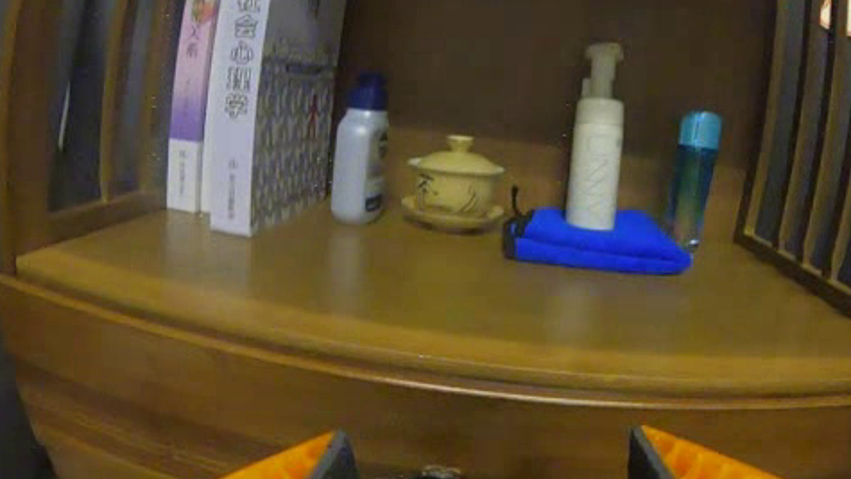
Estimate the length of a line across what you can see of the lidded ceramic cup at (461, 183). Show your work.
Real size ≈ 7.3 cm
Endpoints: (412, 180), (502, 187)
Size in the image = √((502 − 412)² + (187 − 180)²) = 90 px
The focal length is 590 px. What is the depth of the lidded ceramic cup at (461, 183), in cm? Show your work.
Distance from the camera = focal length × real size / size in the image = 590 × 7.3 / 90 = 47.9 cm
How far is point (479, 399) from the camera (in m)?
0.240
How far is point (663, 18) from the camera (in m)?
0.553
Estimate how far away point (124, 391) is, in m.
0.247
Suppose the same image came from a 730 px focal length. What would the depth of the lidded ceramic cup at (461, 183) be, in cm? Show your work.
Distance from the camera = focal length × real size / size in the image = 730 × 7.3 / 90 = 59.2 cm
